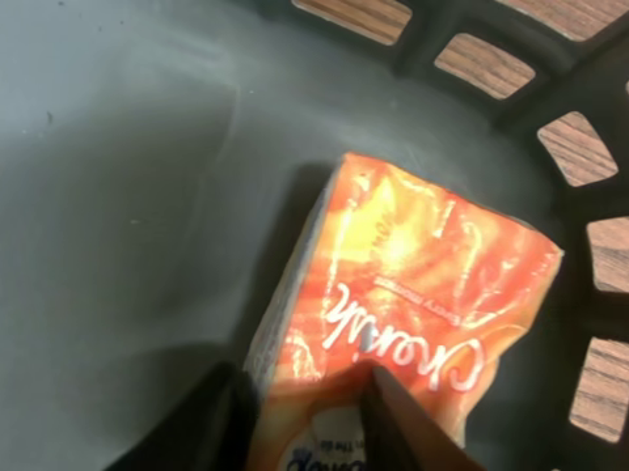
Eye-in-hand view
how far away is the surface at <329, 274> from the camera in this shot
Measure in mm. 86 millimeters
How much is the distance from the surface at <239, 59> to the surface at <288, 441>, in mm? 119 millimeters
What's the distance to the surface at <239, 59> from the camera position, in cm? 14.3 centimeters
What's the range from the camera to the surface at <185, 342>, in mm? 130 millimeters
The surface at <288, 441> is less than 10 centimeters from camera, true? yep
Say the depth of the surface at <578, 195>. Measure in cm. 14.8 centimeters
